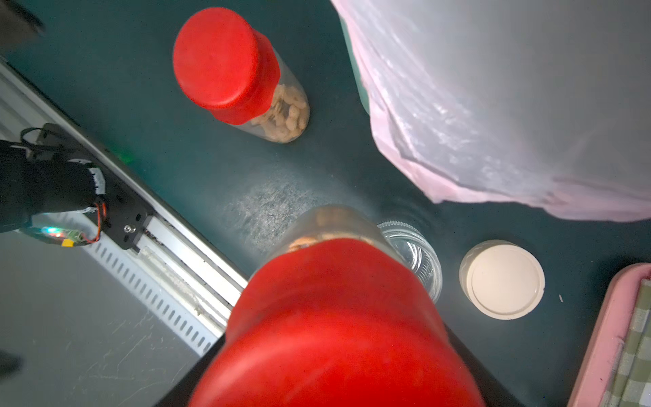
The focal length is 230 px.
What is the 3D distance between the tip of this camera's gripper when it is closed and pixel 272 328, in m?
0.05

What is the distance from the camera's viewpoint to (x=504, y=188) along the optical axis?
7.1 centimetres

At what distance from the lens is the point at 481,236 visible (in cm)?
27.1

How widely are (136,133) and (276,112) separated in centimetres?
26.4

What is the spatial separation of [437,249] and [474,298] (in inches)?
2.40

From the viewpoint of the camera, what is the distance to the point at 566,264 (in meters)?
0.26

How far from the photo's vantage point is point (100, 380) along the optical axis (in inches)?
13.84

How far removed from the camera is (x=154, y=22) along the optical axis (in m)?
0.31

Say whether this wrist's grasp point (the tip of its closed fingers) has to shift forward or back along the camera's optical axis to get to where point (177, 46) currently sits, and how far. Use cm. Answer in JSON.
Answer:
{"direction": "forward", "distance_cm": 6.6}

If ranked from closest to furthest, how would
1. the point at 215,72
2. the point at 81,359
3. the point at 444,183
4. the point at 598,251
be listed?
the point at 444,183 < the point at 215,72 < the point at 598,251 < the point at 81,359

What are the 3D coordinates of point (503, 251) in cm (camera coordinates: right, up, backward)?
(18.7, -5.5, -25.2)

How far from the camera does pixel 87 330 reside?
0.35m

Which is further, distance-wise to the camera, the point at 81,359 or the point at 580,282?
the point at 81,359

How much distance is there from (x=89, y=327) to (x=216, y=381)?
1.577 feet

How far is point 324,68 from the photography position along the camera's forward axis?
28.3cm

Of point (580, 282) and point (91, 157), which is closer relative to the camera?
point (580, 282)

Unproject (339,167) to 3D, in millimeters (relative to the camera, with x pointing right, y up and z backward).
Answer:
(8, 36, -287)

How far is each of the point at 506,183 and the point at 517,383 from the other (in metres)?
0.34

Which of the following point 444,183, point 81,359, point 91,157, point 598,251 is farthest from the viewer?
point 81,359

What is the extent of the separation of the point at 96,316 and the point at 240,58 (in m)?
0.43

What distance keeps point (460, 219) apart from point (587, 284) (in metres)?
0.15

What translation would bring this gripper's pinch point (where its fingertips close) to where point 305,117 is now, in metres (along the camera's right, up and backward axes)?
(-0.032, 0.135, -0.163)

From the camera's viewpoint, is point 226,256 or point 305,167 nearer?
point 305,167

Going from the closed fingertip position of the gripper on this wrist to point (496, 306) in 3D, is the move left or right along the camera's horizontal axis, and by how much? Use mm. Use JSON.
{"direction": "right", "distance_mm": 182}

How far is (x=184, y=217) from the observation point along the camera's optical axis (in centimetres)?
31.9

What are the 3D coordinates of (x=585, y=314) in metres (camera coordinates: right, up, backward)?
(0.287, -0.124, -0.260)

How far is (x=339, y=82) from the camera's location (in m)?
0.28
